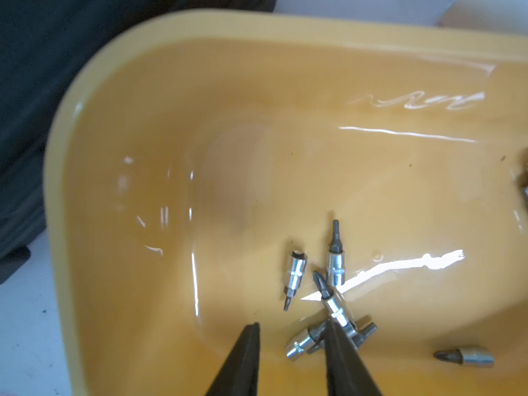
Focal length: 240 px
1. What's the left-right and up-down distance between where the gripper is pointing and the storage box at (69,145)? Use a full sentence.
Relative to where the gripper currently aims, the storage box at (69,145) lies 5.9 centimetres left and 7.3 centimetres up.
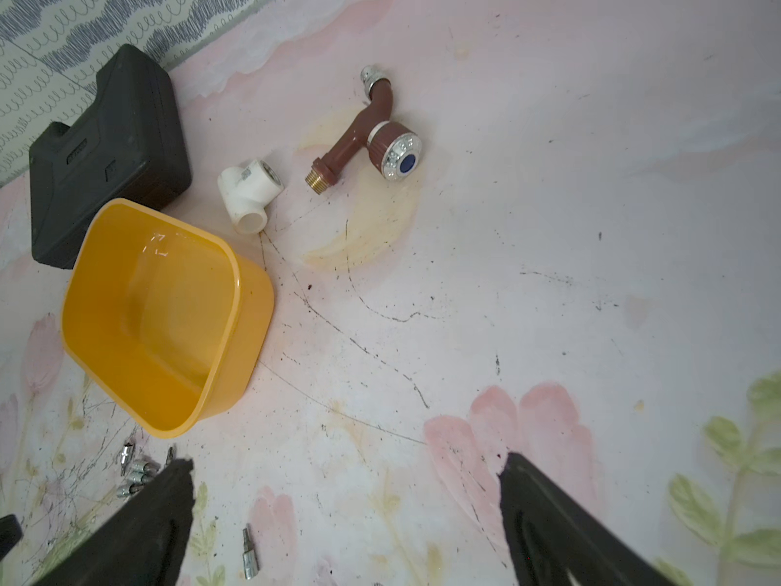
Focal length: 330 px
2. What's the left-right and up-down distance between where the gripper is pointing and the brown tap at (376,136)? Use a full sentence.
Relative to where the gripper currently aims, the brown tap at (376,136) lies 2.4 centimetres right and 7.0 centimetres up.
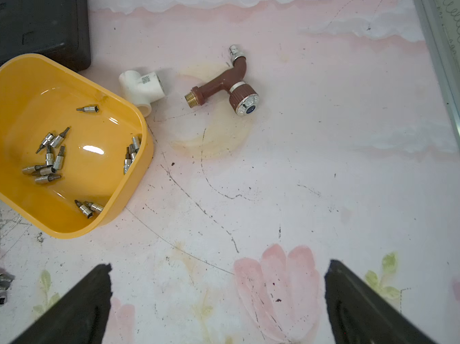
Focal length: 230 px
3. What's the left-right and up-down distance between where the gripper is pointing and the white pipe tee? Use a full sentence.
Relative to where the gripper currently aims, the white pipe tee lies 10.6 centimetres left and 0.9 centimetres up.
